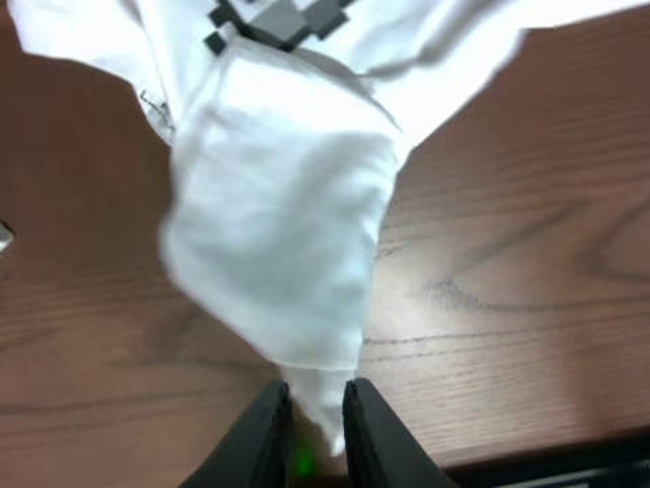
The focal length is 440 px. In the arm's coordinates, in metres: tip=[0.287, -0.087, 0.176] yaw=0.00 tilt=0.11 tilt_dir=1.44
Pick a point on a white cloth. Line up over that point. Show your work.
White cloth: pixel (293, 128)
Going straight down, the gripper lands at: (313, 215)
Offset right in the image ≈ -0.011 m
Offset up in the image ≈ 0.044 m
Image right, in the arm's axes = (cos(yaw), sin(yaw)) = (cos(0.00), sin(0.00)) = (1.000, 0.000)
Image up, in the arm's axes = (-sin(yaw), cos(yaw)) = (0.000, 1.000)
Move = offset right * image right + offset up * image up = -0.011 * (1.000, 0.000) + 0.044 * (0.000, 1.000) = (-0.011, 0.044) m
New position = tip + move = (0.287, -0.087) + (-0.011, 0.044) = (0.276, -0.043) m
Distance to move = sqrt((-0.011)^2 + 0.044^2) = 0.045 m
Lined up to begin with (within 0.02 m)? 0.045 >= 0.02, so no
